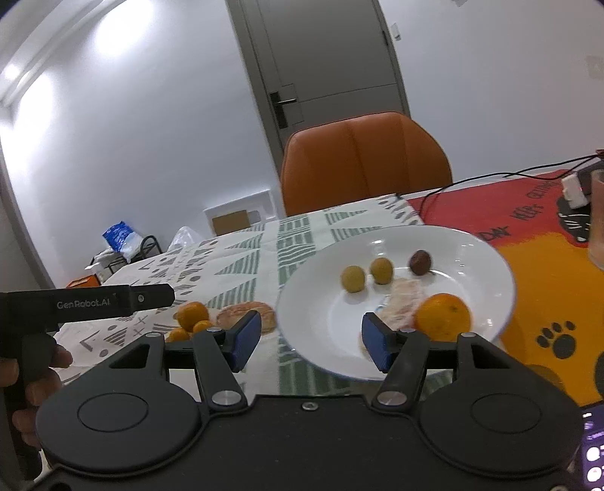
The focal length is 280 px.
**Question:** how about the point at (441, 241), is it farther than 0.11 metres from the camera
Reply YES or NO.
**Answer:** YES

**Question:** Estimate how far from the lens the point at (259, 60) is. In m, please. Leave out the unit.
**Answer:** 1.37

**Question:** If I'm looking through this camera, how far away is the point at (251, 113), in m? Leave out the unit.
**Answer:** 1.51

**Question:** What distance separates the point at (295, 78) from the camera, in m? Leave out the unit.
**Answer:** 1.43

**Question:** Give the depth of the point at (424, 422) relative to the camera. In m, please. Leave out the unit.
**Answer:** 0.05

